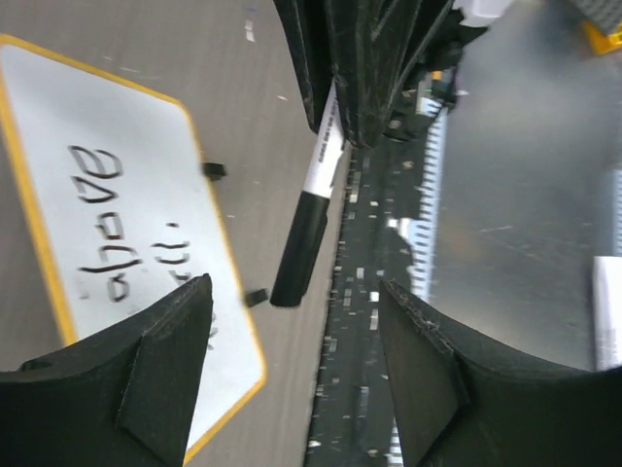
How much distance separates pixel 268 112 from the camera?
499mm

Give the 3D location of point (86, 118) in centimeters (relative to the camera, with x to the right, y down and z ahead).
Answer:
(-16.2, -8.3, 29.7)

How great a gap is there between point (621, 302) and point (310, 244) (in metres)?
0.678

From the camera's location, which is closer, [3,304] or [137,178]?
[137,178]

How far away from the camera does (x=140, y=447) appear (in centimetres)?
7.9

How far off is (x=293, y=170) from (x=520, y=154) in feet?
1.179

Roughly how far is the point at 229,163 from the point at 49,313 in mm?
235

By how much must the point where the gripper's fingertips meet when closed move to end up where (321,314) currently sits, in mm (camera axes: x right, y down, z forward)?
(18, 75, 335)

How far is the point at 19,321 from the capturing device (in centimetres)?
37.8

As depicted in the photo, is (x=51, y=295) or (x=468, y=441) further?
(x=51, y=295)

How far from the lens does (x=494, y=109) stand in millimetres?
623

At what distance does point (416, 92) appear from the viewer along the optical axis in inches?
22.39

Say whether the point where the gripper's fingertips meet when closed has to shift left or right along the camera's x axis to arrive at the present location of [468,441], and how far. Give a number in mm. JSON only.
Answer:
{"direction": "right", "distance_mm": 32}

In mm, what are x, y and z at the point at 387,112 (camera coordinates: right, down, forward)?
(26, -41, 144)

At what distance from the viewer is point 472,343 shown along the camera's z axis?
3.43 inches

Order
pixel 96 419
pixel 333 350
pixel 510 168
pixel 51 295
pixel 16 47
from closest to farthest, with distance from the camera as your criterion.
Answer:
pixel 96 419 → pixel 51 295 → pixel 16 47 → pixel 333 350 → pixel 510 168

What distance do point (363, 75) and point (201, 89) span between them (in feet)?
1.285

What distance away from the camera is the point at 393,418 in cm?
49.2

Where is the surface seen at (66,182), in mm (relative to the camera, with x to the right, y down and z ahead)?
(-158, -33, 265)

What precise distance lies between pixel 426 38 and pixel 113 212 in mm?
242

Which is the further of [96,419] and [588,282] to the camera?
[588,282]

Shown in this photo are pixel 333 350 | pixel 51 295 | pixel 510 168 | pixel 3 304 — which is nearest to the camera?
pixel 51 295

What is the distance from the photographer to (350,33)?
11.7 cm

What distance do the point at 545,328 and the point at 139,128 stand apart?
580mm

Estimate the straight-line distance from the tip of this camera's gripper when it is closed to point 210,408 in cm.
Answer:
22.9

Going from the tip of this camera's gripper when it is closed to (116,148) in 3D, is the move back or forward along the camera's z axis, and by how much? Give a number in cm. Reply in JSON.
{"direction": "forward", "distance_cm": 16.8}

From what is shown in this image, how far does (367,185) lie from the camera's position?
1.739 feet
